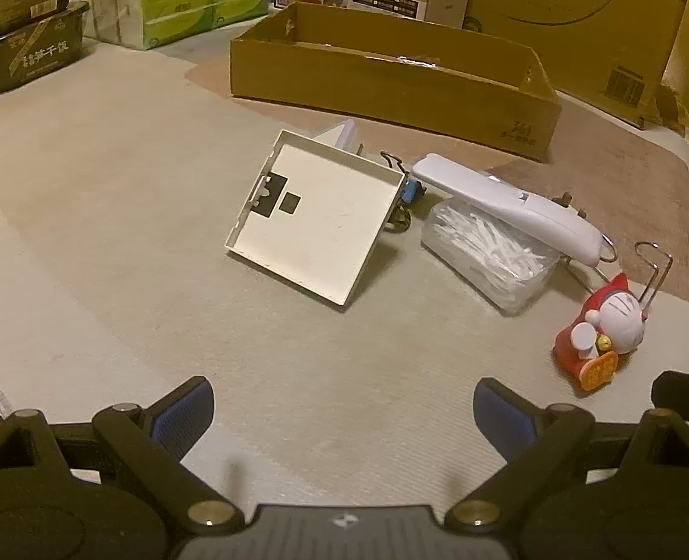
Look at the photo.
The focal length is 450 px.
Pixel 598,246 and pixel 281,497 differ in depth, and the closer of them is pixel 281,497.
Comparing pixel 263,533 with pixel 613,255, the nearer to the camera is pixel 263,533.
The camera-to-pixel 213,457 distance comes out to 20 centimeters.
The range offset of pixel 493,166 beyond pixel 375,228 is 14 centimeters.
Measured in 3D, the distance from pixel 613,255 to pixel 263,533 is 38 centimeters.
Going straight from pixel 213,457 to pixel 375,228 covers 16 centimeters.
